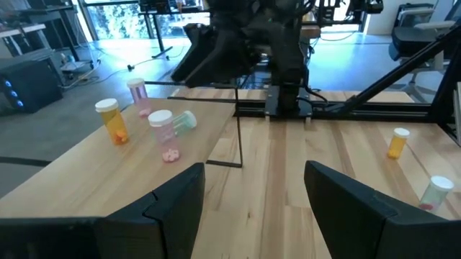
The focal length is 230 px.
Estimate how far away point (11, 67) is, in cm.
252.0
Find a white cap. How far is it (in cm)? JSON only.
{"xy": [108, 104], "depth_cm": 30.6}
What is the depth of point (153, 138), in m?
0.340
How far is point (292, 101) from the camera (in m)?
0.627
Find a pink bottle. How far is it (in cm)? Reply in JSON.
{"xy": [160, 118], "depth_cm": 26.2}
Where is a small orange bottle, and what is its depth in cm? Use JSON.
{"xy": [400, 132], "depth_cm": 45.2}
